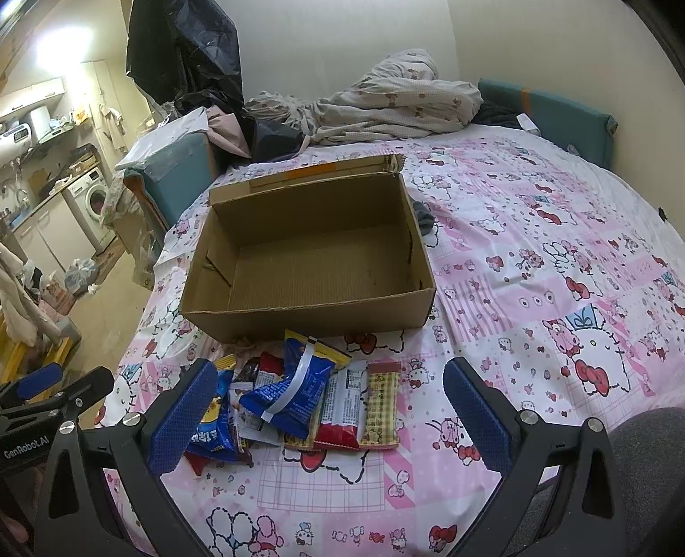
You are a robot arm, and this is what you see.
**Question:** Point to a dark blue bag. Answer "none" if you can't see it.
**Answer:** (293, 393)

**Question:** What's the z-distance of the point at (406, 483) from the camera? I need it in cm.
**Answer:** 18.6 cm.

**Question:** So how far is the point at (390, 122) from the point at (550, 232)? I need it in cm.
**Answer:** 77.7 cm.

**Question:** Okay, how far behind the open cardboard box at (307, 318) does the point at (516, 177) sit? I need it in cm. Answer "none" if you can't see it.
**Answer:** 28.8 cm.

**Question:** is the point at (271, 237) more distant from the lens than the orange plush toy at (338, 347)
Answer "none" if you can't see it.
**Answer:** none

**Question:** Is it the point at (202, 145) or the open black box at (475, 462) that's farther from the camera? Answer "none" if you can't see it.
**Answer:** none

**Question:** Where in the image can you see a red bar? Answer "none" if you can't see it.
**Answer:** (342, 408)

